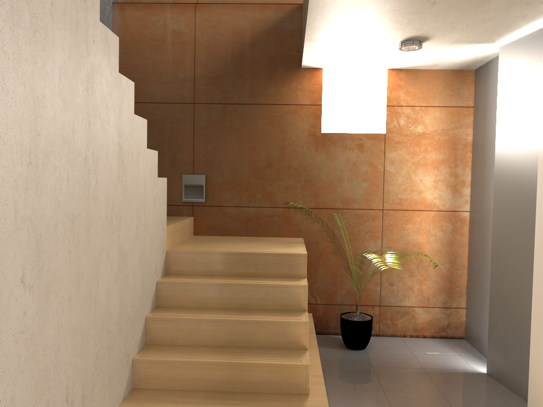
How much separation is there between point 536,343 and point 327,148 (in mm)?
2372

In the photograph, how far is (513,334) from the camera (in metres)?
3.33

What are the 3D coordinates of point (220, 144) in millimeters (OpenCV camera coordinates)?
(-481, -556, 4463)

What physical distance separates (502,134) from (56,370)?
326 centimetres

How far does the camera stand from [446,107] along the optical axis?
14.3 ft

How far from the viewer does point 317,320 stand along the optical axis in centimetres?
450

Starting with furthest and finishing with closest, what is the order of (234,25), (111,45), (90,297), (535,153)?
1. (234,25)
2. (535,153)
3. (111,45)
4. (90,297)

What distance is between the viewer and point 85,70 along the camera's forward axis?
6.78ft

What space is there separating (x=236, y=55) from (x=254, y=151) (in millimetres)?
910

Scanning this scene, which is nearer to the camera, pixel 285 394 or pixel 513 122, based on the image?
pixel 285 394

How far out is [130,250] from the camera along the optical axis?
2.70 m

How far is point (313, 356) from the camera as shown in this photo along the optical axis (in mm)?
3372

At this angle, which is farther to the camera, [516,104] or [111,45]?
[516,104]

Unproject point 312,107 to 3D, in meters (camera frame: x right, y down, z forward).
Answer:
(0.38, -0.90, 4.42)

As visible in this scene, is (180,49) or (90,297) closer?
(90,297)

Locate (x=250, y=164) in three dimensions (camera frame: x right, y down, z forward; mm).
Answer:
(-204, -370, 4460)

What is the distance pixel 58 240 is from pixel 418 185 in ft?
11.2

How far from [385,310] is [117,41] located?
10.9ft

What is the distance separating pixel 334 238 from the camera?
4.09 metres

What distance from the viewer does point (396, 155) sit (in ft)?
14.5

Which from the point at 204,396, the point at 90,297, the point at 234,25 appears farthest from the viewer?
the point at 234,25

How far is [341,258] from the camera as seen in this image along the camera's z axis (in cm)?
446

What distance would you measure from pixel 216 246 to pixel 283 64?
6.07ft
